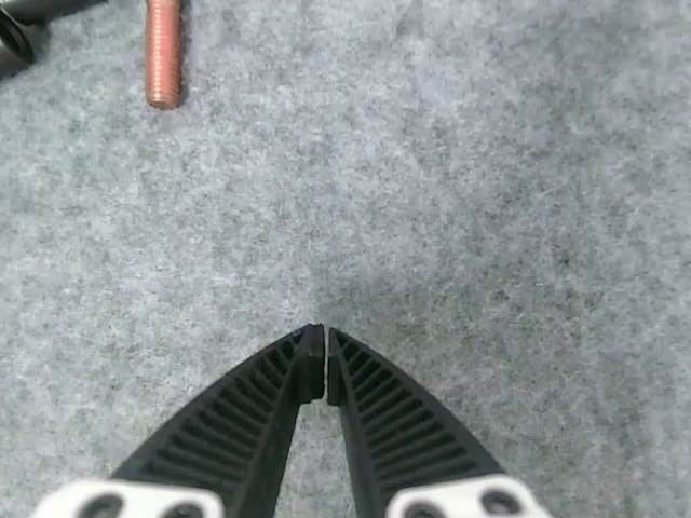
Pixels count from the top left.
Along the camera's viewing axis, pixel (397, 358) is 5.4 inches out.
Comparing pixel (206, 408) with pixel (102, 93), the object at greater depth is pixel (102, 93).
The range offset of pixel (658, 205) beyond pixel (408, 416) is 1.7 inches.
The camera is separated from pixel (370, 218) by 5.5 inches.
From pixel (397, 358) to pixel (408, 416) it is 1.7 inches.
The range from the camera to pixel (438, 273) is 5.4 inches.
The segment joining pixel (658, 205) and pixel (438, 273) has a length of 2.5 inches.
